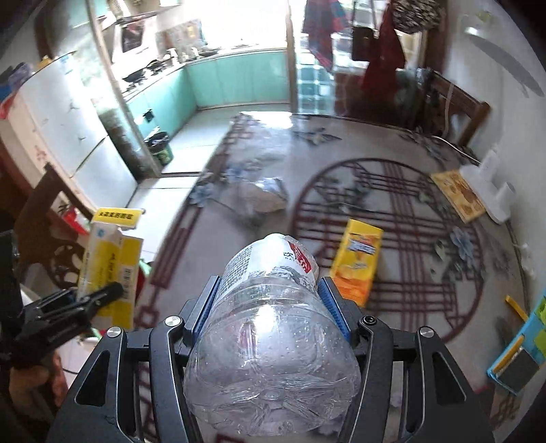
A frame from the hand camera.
Prompt: Work out how far the point at <409, 115> is from the camera's viewpoint. Roughly is fine. Say it as you would aloud.
Response: Eight hundred thirty-nine millimetres

Prompt: Estimate the distance between the camera and the point at <142, 357>. Roughly is fine. Say it as you would aloud.
Response: Sixty millimetres

Prompt: The point at <192, 55> and the point at <358, 259>: which is further from the camera?
Response: The point at <192, 55>

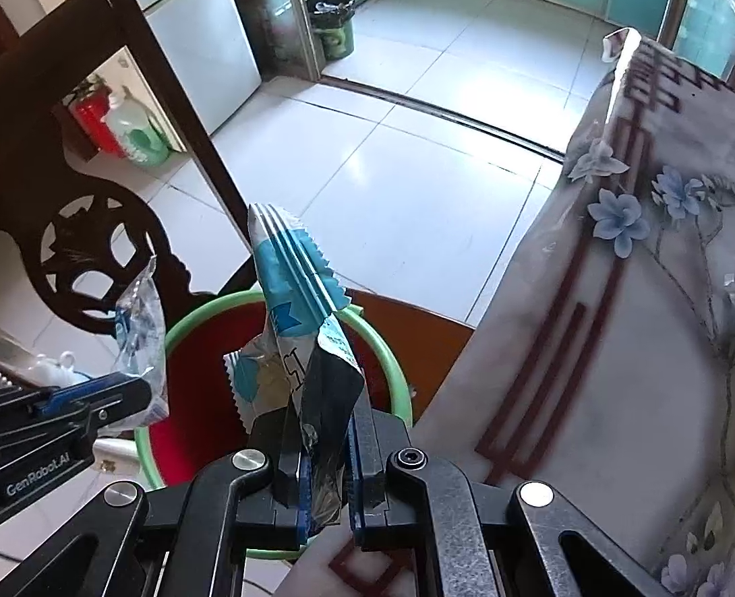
Prompt: Work out how far the point at <163, 361> is from the camera's viewpoint. Roughly is fine. Say it as you would aloud.
Response: Two hundred seventeen millimetres

Prompt: Estimate the distance between the camera and the point at <209, 270>. Roughly is fine. Say it as you would aloud.
Response: One thousand two hundred eleven millimetres

Prompt: The point at <373, 106> and the point at <48, 84>: which is further from the camera?
Response: The point at <373, 106>

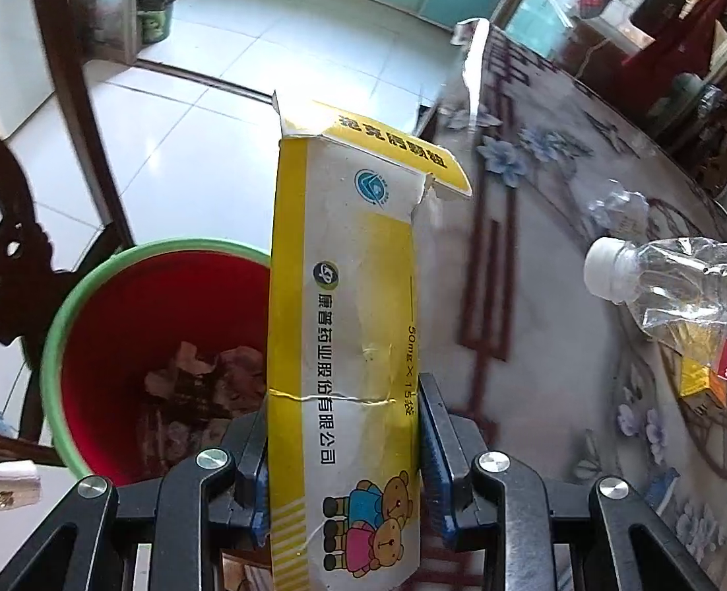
Prompt: Work out how far the point at <382, 447> is from the camera's viewpoint. Roughly is fine. Say it as you would aloud.
Response: Ninety millimetres

Prompt: Estimate the distance between the camera and the point at <575, 223>. Roughly is fine. Say it as you would aloud.
Response: Three hundred seventy millimetres

Prompt: The point at <406, 90> and the point at <441, 284>: which is further from the camera?
Response: The point at <406, 90>

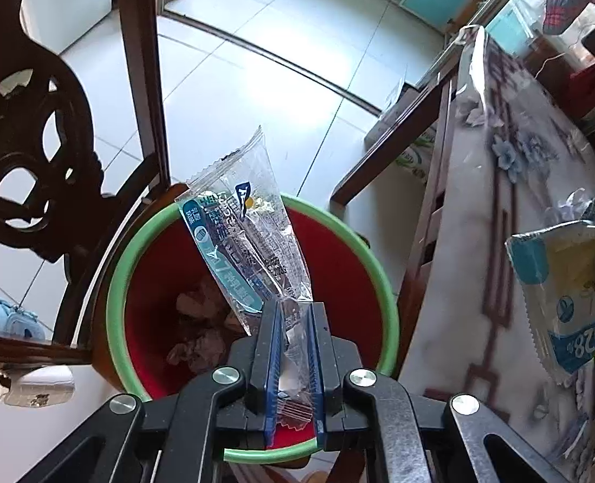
Prompt: Work out how far the point at <569, 185> is from the camera's viewpoint. Roughly is fine. Say it as you would aloud.
Response: Four hundred four millimetres

Prompt: Estimate the distance between the camera and the point at <195, 282>. Roughly is fine. Say it as you would aloud.
Response: Four hundred forty-two millimetres

Prompt: The point at <319, 23> and the point at <537, 14>: which is further from the camera?
Response: The point at <319, 23>

